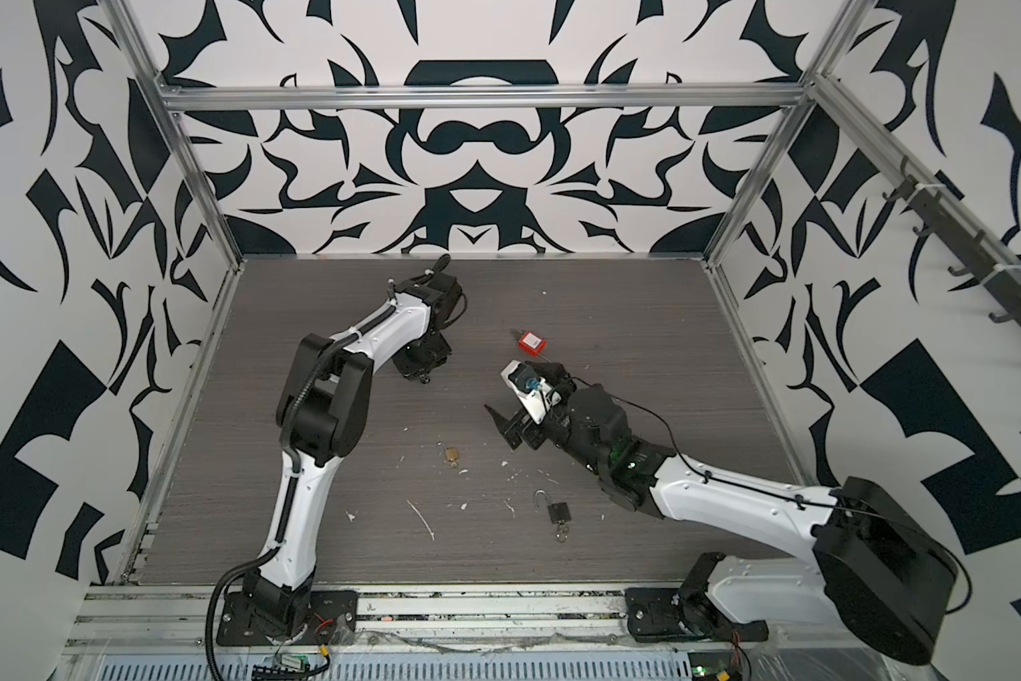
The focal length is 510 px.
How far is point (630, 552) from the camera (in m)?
0.815
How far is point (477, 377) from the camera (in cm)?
102.9
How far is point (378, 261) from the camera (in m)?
1.254
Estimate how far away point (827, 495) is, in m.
0.477
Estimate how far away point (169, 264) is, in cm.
101.8
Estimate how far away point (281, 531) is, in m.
0.626
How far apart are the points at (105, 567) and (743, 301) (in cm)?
136.7
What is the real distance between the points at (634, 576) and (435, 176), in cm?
84.9
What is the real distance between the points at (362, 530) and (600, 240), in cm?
86.2
